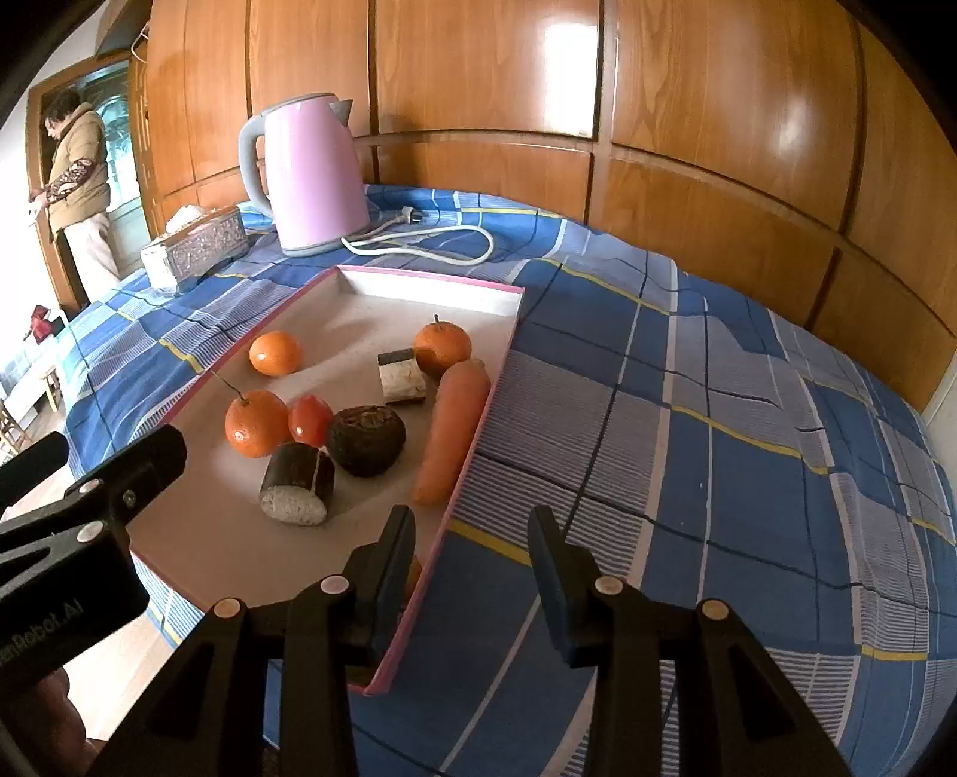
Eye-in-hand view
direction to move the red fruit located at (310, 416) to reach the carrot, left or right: right
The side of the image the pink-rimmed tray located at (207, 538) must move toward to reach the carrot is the right.
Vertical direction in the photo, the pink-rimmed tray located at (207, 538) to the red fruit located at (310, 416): up.
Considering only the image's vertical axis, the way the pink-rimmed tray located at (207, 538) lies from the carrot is down.
